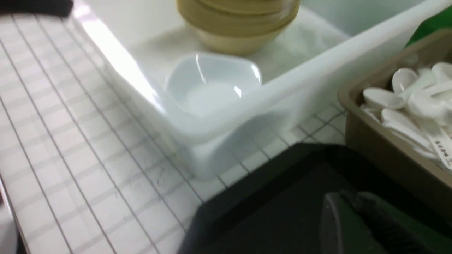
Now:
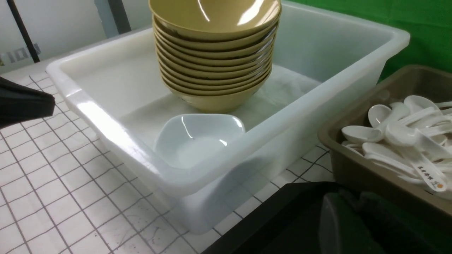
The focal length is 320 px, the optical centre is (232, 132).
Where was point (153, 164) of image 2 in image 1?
[164, 107]
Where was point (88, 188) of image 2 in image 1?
[95, 121]
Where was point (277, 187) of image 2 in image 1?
[286, 144]
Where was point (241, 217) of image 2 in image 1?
[246, 171]
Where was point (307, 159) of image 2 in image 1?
[320, 118]
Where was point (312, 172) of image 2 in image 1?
[324, 132]
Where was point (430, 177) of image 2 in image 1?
[445, 153]
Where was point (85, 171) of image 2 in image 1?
[92, 103]
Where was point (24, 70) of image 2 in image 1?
out of view
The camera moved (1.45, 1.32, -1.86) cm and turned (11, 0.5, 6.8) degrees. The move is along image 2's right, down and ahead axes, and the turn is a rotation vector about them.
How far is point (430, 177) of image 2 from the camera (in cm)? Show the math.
Match in image 1: (445, 153)
Lens distortion: small
Without the rotation = (445, 153) rotated by (-11, -0.5, -6.8) degrees = (451, 190)
Shift in x = 451 − 430 = 21 px
Pixels from centre = 451 − 232 = 219 px
Depth = (focal length × move right − pixels from centre × move ahead) / shift = (320 × 1.45 − 219 × (-1.86)) / 21 = (464 − (-407.34)) / 21 = 871.34 / 21 = 41.5 cm
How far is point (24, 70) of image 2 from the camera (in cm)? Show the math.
Match in image 1: out of view, so can't triangulate
Estimated depth ≈ 86.0 cm
